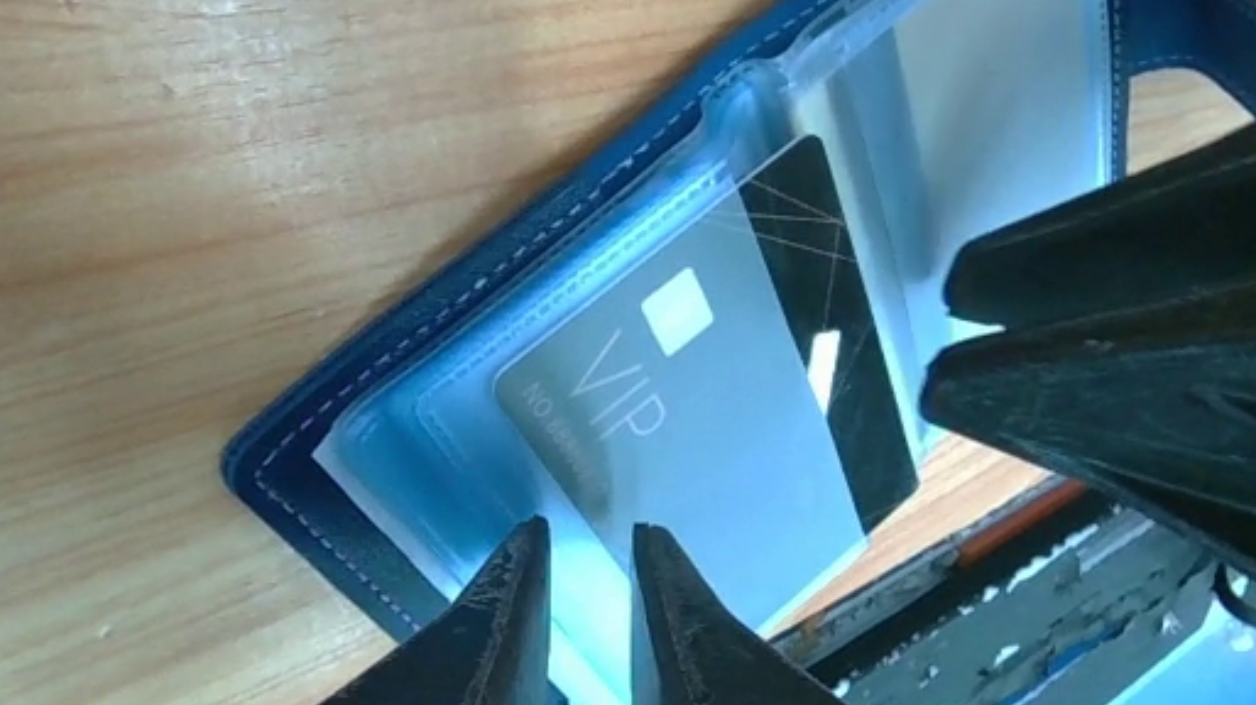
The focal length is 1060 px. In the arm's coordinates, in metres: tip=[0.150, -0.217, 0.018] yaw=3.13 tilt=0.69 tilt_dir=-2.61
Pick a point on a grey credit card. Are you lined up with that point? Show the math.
Grey credit card: at (694, 412)
Spot straight below the gripper: (533, 496)
Error right in the picture ≈ 0.021 m
Error up in the picture ≈ 0.013 m
Picture right, in the arm's axes = (cos(yaw), sin(yaw)) = (cos(3.13), sin(3.13)) = (-1.000, 0.012)
Picture up, in the arm's axes = (-sin(yaw), cos(yaw)) = (-0.012, -1.000)
Move = error right * picture right + error up * picture up = 0.021 * (-1.000, 0.012) + 0.013 * (-0.012, -1.000) = (-0.021, -0.013) m
Target = tip + move = (0.150, -0.217) + (-0.021, -0.013) = (0.129, -0.230) m
Length of the move = sqrt((-0.021)^2 + (-0.013)^2) = 0.025 m
Lined up (within 0.02 m)? 0.025 >= 0.02, so no
